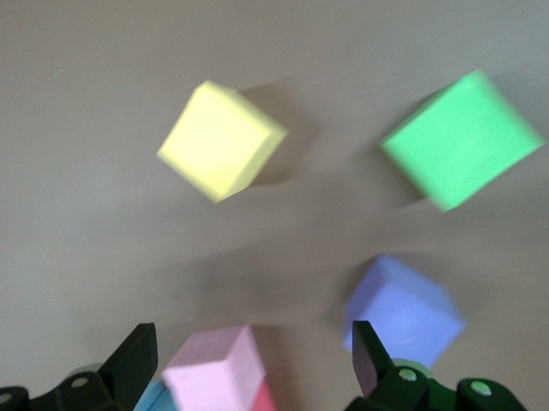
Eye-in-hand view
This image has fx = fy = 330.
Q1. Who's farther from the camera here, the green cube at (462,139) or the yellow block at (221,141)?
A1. yellow block

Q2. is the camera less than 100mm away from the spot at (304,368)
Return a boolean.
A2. False

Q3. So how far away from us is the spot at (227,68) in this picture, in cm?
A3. 28

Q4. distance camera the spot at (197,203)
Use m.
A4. 0.32

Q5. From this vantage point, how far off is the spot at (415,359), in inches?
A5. 9

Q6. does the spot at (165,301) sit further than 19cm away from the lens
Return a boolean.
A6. True

